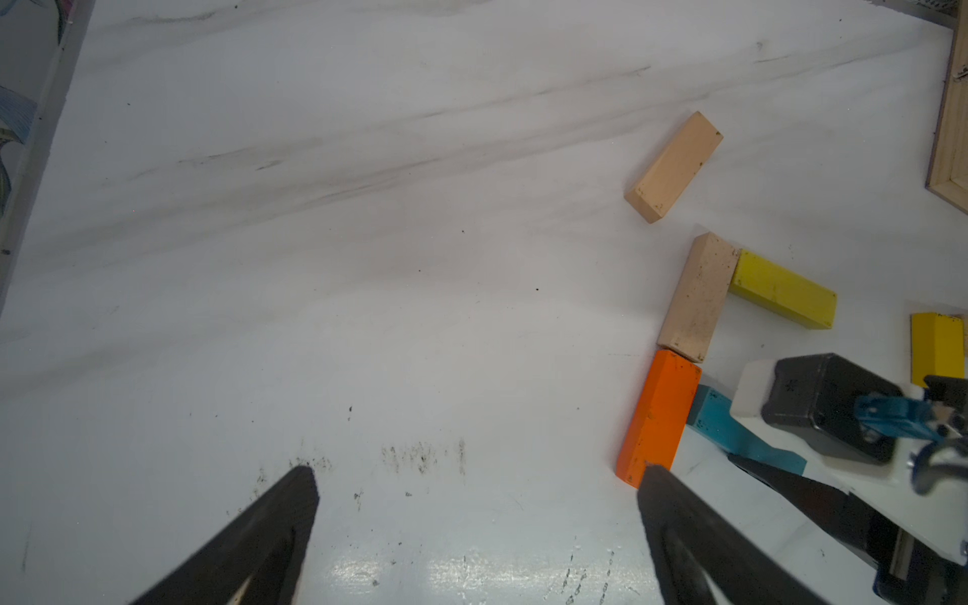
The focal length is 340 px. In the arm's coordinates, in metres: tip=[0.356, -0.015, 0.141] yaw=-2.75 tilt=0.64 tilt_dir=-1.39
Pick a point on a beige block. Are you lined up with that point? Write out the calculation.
Beige block: at (687, 330)
Going straight down, the gripper lands at: (449, 410)
Offset right in the image ≈ 0.165 m
Offset up in the image ≈ 0.049 m
Image right, in the arm's axes = (cos(yaw), sin(yaw)) = (cos(-2.75), sin(-2.75)) = (-0.924, -0.382)
Image up, in the arm's axes = (-sin(yaw), cos(yaw)) = (0.382, -0.924)
Move = offset right × image right + offset up × image up = 0.165 × (-0.924, -0.382) + 0.049 × (0.382, -0.924) = (-0.134, -0.108) m
Target = tip + move = (0.356, -0.015) + (-0.134, -0.108) = (0.222, -0.123) m
Length of the move = √((-0.134)² + (-0.108)²) = 0.172 m
Lined up (within 0.02 m)? 0.172 ≥ 0.02, so no
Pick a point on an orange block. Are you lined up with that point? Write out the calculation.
Orange block: at (650, 446)
Going straight down, the gripper lands at: (449, 410)
Offset right in the image ≈ 0.132 m
Offset up in the image ≈ -0.023 m
Image right, in the arm's axes = (cos(yaw), sin(yaw)) = (cos(-2.75), sin(-2.75)) = (-0.924, -0.382)
Image up, in the arm's axes = (-sin(yaw), cos(yaw)) = (0.382, -0.924)
Move = offset right × image right + offset up × image up = 0.132 × (-0.924, -0.382) + (-0.023) × (0.382, -0.924) = (-0.131, -0.029) m
Target = tip + move = (0.356, -0.015) + (-0.131, -0.029) = (0.225, -0.044) m
Length of the move = √((-0.131)² + (-0.029)²) = 0.134 m
Lined up (within 0.02 m)? 0.134 ≥ 0.02, so no
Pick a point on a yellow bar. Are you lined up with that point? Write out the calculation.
Yellow bar: at (771, 286)
Going straight down, the gripper lands at: (449, 410)
Offset right in the image ≈ 0.240 m
Offset up in the image ≈ 0.079 m
Image right, in the arm's axes = (cos(yaw), sin(yaw)) = (cos(-2.75), sin(-2.75)) = (-0.924, -0.382)
Image up, in the arm's axes = (-sin(yaw), cos(yaw)) = (0.382, -0.924)
Move = offset right × image right + offset up × image up = 0.240 × (-0.924, -0.382) + 0.079 × (0.382, -0.924) = (-0.192, -0.165) m
Target = tip + move = (0.356, -0.015) + (-0.192, -0.165) = (0.164, -0.180) m
Length of the move = √((-0.192)² + (-0.165)²) = 0.253 m
Lined up (within 0.02 m)? 0.253 ≥ 0.02, so no
